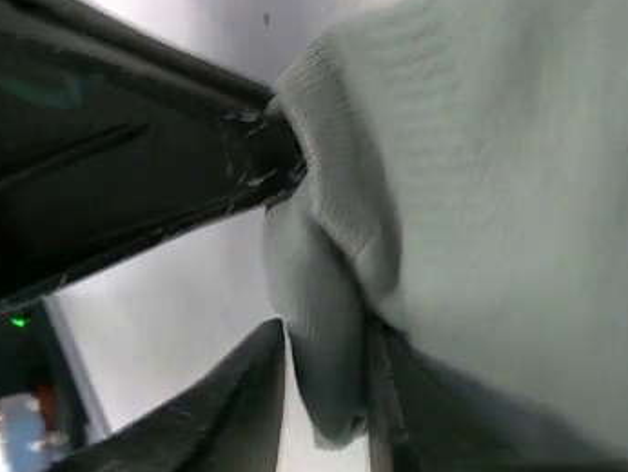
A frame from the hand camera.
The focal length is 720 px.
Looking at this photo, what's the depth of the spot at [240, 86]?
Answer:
About 0.147 m
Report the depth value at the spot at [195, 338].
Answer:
About 0.259 m
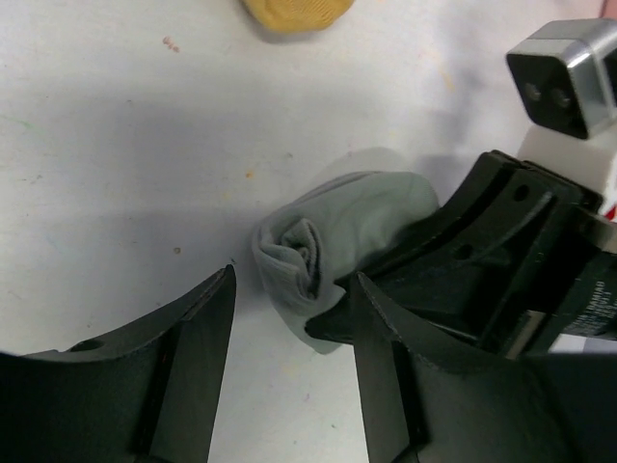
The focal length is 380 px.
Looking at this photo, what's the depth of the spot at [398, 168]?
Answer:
About 0.218 m
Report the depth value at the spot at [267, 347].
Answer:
About 0.192 m
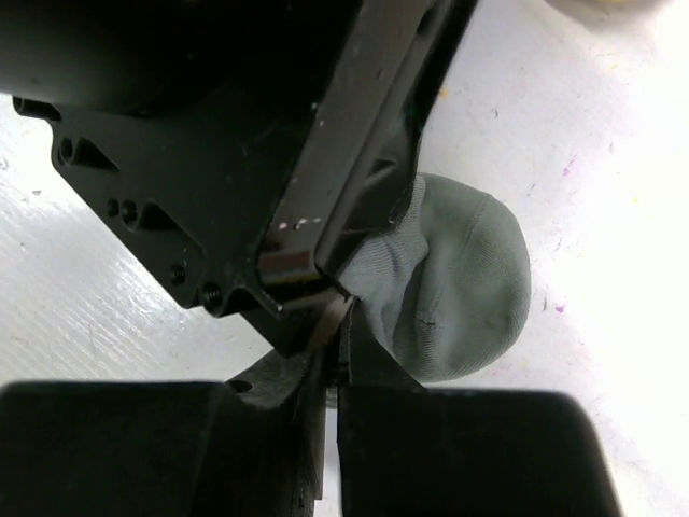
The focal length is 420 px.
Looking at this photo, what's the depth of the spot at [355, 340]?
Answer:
About 0.102 m
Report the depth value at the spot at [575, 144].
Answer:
About 0.165 m
